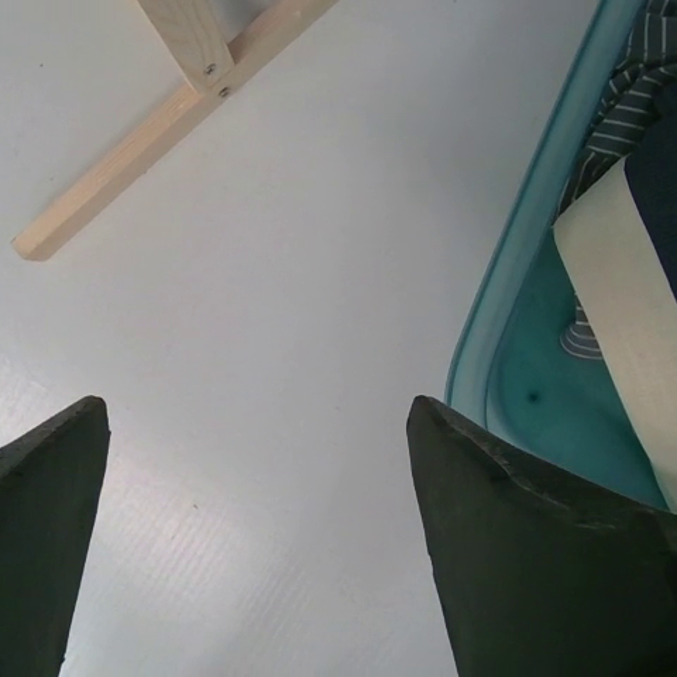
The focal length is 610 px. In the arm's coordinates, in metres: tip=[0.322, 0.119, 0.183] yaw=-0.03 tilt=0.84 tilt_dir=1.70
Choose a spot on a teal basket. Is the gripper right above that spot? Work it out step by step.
Teal basket: pixel (535, 394)
Going straight down, the gripper lands at: (313, 351)
Offset right in the picture ≈ 0.111 m
Offset up in the picture ≈ -0.020 m
Picture right, in the arm's axes = (cos(yaw), sin(yaw)) = (cos(-0.03), sin(-0.03)) = (1.000, -0.030)
Picture up, in the arm's axes = (-sin(yaw), cos(yaw)) = (0.030, 1.000)
Move = offset right × picture right + offset up × picture up = 0.111 × (1.000, -0.030) + (-0.020) × (0.030, 1.000) = (0.110, -0.023) m
New position = tip + move = (0.322, 0.119) + (0.110, -0.023) = (0.432, 0.096) m
Distance to move = √(0.110² + (-0.023)²) = 0.112 m
Lined up (within 0.02 m)? 0.112 ≥ 0.02, so no
